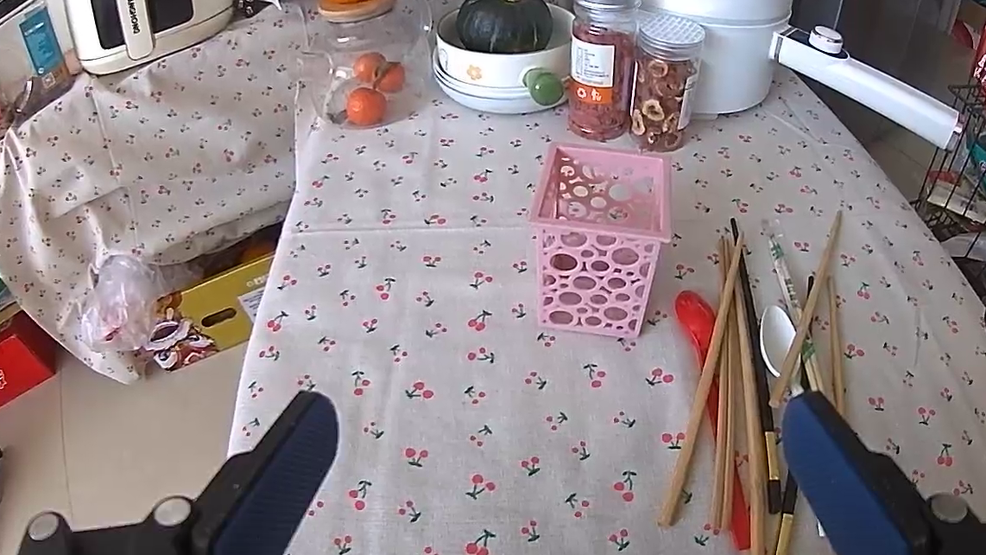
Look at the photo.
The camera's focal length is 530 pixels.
the move from the squash bowl @ 473,71 to the pink perforated utensil basket @ 603,207 in camera left/right, up/down, forward/back?
(A) left 11.1 centimeters, down 14.1 centimeters, back 12.9 centimeters
(B) right 11.1 centimeters, down 14.1 centimeters, back 12.9 centimeters
(C) left 11.1 centimeters, up 14.1 centimeters, back 12.9 centimeters
(D) right 11.1 centimeters, up 14.1 centimeters, back 12.9 centimeters
Answer: B
With fingers that open to 3 centimeters, is the pink perforated utensil basket @ 603,207 too wide for the gripper to close around it?
(A) No
(B) Yes
Answer: B
